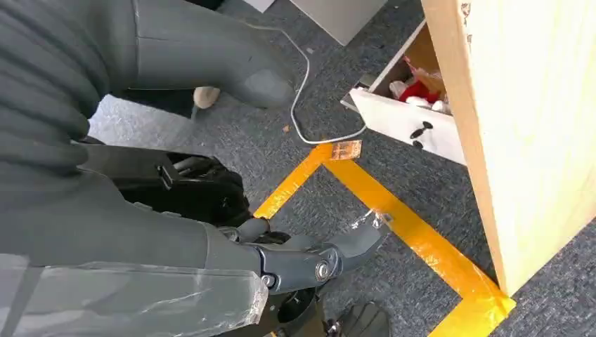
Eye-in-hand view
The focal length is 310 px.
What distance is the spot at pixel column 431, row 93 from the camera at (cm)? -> Close to 57.8 cm.
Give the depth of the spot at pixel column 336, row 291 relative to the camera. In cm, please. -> About 61.2 cm from the camera.
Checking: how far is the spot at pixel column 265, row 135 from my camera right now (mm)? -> It's about 927 mm away.
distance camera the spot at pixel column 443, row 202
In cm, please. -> It's about 57.8 cm away.
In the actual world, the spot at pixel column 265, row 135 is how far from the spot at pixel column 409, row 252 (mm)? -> approx 539 mm
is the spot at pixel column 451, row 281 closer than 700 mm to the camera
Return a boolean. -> true
